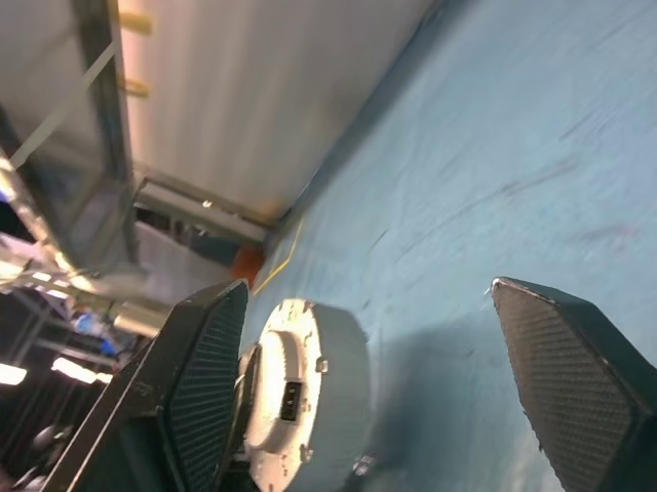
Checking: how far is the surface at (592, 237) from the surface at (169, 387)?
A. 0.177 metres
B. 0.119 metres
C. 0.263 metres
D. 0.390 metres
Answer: A
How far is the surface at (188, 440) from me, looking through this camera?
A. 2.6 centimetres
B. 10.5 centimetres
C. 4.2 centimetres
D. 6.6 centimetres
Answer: D
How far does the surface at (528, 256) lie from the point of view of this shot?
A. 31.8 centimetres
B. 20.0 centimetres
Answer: B
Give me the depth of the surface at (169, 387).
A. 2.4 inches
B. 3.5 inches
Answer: A
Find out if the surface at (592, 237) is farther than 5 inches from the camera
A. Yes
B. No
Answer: A
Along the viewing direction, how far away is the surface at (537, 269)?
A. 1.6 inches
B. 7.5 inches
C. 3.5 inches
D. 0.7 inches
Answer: B
